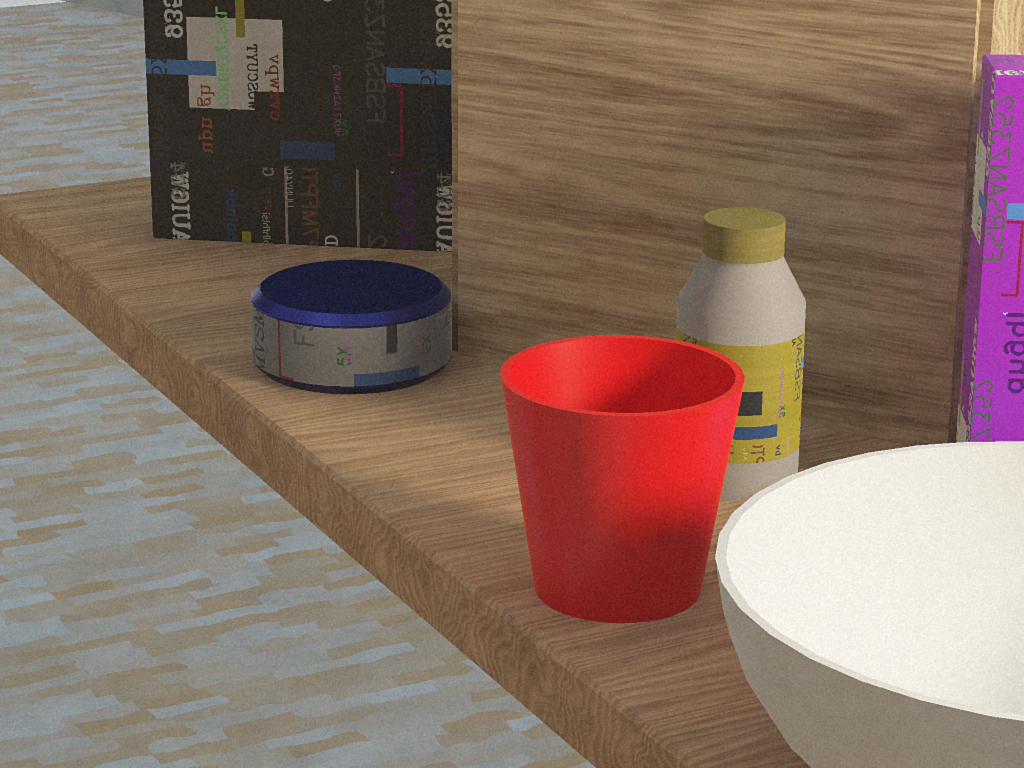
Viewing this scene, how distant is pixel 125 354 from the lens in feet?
3.868

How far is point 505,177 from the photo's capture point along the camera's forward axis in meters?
1.069

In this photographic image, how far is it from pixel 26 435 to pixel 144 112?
1.628m

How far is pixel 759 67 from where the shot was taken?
0.994 metres

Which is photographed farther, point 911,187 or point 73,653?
point 73,653

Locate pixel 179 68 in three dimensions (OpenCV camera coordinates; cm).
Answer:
(-16.1, -15.3, 124.1)

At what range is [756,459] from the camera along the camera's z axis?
3.105 ft

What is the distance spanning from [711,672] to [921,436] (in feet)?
0.733

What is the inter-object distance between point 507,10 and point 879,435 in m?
0.230

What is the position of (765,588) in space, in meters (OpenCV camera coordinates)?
(0.075, 0.060, 0.755)

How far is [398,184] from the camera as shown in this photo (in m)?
1.245

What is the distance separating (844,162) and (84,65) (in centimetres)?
408.4

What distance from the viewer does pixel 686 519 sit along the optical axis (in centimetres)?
83.8

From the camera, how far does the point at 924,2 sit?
951mm

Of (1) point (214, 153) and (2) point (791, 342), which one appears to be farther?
(1) point (214, 153)

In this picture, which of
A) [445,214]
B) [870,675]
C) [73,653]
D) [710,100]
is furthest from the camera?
[73,653]

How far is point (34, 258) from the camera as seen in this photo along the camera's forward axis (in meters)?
1.287

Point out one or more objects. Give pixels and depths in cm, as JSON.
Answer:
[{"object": "bottle", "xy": [756, 333], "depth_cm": 93.0}]
